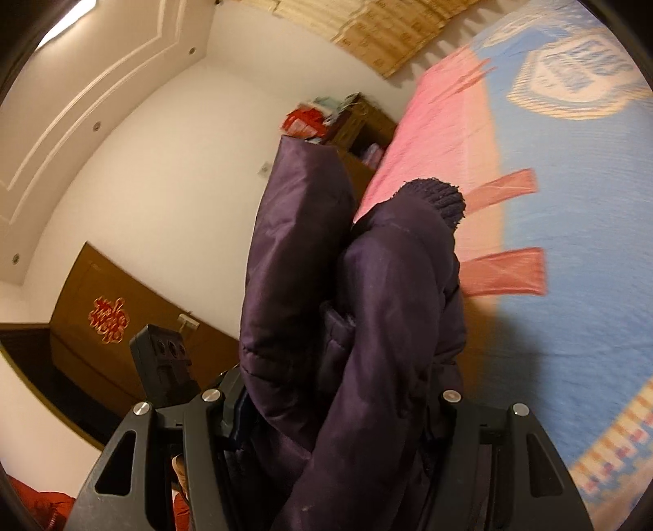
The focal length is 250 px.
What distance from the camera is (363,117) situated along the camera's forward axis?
1.864 m

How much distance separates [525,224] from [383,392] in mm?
192

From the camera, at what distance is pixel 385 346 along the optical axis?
6.4cm

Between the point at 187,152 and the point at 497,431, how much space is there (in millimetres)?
2345

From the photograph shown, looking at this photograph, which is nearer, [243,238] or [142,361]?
[142,361]

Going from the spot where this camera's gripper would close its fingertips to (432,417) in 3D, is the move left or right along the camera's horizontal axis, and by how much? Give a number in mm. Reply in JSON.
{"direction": "right", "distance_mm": 34}

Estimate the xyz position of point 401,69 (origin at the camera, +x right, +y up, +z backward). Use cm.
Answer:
(60.7, 176.1, -149.9)

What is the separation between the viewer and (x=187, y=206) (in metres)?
1.676

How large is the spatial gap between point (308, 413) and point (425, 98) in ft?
2.521

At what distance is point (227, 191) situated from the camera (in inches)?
71.95

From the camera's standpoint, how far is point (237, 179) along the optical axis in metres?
1.871

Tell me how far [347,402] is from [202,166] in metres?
2.207

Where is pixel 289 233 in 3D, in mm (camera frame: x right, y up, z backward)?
(-12, 14, -75)

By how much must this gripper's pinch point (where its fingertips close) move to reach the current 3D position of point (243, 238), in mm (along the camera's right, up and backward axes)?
(-657, 358, -1729)

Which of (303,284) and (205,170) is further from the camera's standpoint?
(205,170)

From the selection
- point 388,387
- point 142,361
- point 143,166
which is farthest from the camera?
point 143,166

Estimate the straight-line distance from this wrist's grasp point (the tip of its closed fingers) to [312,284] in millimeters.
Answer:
60

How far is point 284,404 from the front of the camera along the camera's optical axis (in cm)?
7.6

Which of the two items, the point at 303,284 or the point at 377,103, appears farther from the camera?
the point at 377,103

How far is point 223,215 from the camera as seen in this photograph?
1.800 meters

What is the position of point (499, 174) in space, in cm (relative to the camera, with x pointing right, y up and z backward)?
(17.9, 11.1, -20.4)

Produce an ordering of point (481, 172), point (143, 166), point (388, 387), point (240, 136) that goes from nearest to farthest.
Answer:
point (388, 387) → point (481, 172) → point (143, 166) → point (240, 136)

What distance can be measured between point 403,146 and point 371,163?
1.573 m

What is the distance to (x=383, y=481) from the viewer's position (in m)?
0.061

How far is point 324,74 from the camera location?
1.805m

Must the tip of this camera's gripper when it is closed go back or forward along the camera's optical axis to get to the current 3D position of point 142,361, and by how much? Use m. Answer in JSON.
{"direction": "forward", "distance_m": 0.035}

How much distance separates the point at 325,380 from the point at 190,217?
6.505 ft
